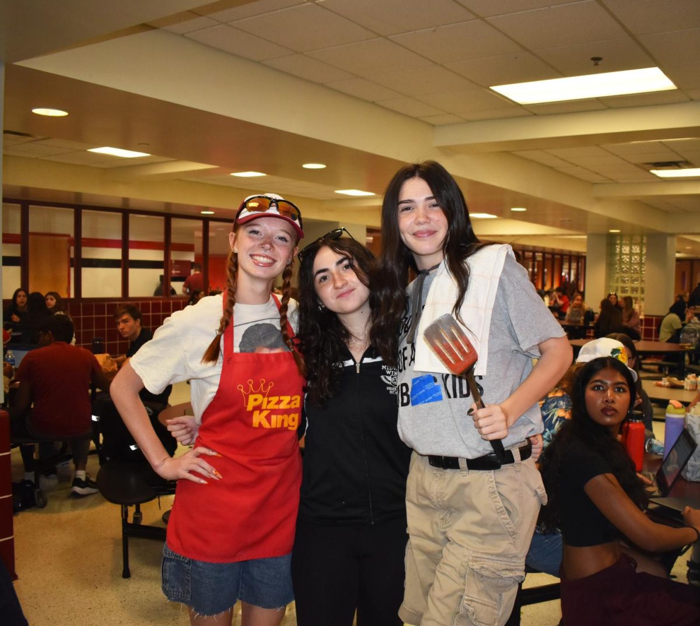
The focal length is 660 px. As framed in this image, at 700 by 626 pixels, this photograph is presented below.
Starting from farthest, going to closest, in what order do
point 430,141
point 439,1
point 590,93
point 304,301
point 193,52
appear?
point 430,141, point 590,93, point 193,52, point 439,1, point 304,301

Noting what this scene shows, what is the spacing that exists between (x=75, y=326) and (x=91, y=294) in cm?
75

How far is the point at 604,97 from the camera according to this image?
217 inches

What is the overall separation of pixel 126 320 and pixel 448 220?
4.15m

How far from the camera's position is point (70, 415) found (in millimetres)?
4941

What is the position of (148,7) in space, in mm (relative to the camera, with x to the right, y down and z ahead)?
(-862, -1308, 2838)

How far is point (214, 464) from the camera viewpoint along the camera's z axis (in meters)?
1.88

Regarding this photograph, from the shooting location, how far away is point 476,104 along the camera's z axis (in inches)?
230

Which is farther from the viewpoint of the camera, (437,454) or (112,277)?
(112,277)

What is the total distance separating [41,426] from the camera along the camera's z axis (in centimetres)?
488

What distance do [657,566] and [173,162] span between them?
7.88 m

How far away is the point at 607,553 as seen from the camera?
2293 mm

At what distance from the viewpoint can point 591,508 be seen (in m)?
2.29

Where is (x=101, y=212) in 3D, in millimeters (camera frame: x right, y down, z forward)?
(-4478, -1811, 11945)

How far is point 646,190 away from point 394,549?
10.4m

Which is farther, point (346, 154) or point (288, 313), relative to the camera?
point (346, 154)

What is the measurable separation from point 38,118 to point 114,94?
113 cm

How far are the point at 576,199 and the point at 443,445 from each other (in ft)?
32.2

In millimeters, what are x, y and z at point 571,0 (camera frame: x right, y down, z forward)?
(1195, -1690, 3584)

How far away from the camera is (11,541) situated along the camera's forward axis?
3.69 m

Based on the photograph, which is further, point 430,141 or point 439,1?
point 430,141

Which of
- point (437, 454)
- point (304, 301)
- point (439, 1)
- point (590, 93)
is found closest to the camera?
point (437, 454)

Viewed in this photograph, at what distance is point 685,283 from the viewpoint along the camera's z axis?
37.1 metres
